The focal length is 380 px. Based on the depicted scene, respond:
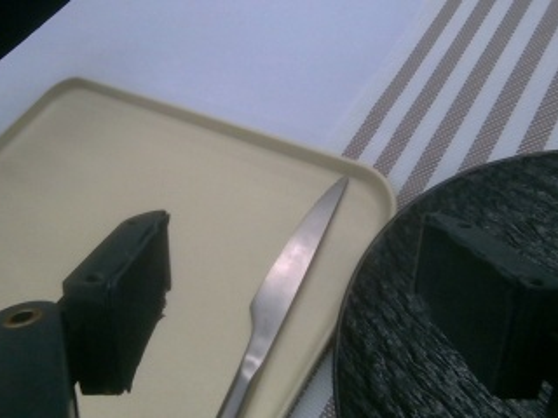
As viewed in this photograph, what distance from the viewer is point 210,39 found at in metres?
0.374

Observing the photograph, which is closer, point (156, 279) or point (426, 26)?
point (156, 279)

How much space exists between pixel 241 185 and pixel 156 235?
0.172 metres

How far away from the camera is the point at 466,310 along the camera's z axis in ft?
0.269

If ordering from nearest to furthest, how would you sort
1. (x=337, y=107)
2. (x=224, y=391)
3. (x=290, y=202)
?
1. (x=224, y=391)
2. (x=290, y=202)
3. (x=337, y=107)

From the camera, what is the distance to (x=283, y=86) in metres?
0.307

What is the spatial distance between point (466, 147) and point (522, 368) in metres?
0.185

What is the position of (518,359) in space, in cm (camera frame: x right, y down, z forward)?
(4.3, 2.7, 7.1)

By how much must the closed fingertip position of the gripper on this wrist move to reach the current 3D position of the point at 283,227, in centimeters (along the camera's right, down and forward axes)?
(0.0, 0.5, 11.9)

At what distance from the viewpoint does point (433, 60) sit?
0.909 feet

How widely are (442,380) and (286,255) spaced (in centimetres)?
9.7

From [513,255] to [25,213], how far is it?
1.111 feet

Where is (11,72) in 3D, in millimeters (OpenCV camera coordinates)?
(-331, -169, 447)

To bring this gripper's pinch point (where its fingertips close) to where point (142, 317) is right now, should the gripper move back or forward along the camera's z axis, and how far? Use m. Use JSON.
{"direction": "back", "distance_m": 0.035}

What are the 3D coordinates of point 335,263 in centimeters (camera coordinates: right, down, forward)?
(3.1, 3.0, 21.0)

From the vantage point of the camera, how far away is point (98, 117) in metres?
0.344

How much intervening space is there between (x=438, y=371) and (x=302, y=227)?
101 millimetres

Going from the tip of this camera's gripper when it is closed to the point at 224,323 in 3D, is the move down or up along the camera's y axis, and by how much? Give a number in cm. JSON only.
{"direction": "down", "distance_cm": 5.7}

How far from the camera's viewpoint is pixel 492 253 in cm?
7.9

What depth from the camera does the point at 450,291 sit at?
87mm

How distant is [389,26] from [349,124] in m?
0.109

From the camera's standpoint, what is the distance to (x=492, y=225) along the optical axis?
18.5 centimetres

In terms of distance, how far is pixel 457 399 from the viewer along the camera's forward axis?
156mm

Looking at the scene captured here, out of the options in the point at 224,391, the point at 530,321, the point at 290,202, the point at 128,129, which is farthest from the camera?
the point at 128,129

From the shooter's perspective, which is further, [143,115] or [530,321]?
[143,115]

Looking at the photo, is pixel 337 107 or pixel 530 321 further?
pixel 337 107

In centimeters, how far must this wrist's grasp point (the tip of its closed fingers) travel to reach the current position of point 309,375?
9.9
